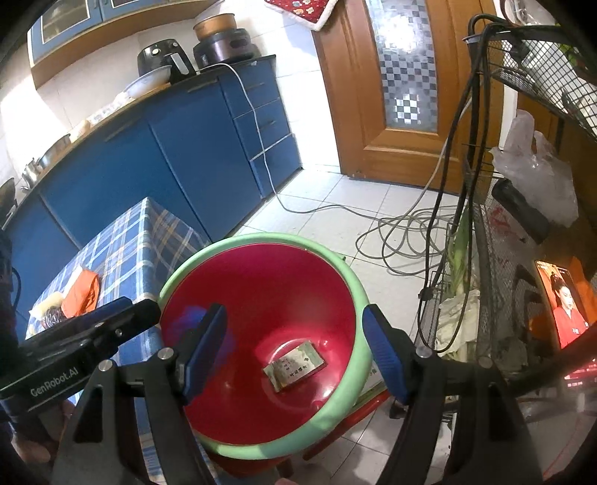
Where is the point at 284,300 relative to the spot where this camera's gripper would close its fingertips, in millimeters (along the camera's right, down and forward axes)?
(-18, 46, 212)

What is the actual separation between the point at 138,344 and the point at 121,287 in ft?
0.365

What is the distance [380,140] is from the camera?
3.233ft

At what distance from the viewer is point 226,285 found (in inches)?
12.03

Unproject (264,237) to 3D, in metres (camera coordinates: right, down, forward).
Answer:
(-0.038, -0.012, 0.274)

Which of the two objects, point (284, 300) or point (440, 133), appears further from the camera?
point (440, 133)

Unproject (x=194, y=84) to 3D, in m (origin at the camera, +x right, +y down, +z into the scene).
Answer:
(-0.413, -0.661, 0.692)

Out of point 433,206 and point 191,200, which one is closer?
point 191,200

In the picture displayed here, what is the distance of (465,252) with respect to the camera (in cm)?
40.6

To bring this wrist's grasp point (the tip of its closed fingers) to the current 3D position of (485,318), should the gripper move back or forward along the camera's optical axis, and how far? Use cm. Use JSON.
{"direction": "forward", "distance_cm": 2.4}

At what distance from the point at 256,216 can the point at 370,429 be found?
1.101m

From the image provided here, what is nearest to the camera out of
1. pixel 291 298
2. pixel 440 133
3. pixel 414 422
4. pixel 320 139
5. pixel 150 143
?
pixel 414 422

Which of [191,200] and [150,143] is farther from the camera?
[191,200]

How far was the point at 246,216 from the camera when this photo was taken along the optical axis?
3.933 feet

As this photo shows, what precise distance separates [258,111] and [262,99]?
3.07 inches

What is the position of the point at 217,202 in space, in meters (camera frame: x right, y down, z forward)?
(-0.364, -0.208, 1.010)

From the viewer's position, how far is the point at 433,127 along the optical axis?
0.808m

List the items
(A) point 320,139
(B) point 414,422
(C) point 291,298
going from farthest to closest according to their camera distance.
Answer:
(A) point 320,139, (C) point 291,298, (B) point 414,422

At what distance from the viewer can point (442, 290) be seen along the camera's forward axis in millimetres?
411

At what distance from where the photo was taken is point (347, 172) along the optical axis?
124.0 centimetres

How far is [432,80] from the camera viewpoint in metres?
0.648

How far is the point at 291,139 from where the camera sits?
1.295m

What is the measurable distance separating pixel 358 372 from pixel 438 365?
86 millimetres

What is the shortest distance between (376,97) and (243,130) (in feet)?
2.146

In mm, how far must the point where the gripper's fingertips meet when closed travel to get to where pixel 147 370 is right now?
88

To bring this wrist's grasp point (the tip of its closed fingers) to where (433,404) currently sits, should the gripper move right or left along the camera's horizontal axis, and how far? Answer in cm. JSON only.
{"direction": "right", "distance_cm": 4.0}

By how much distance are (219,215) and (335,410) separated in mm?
1034
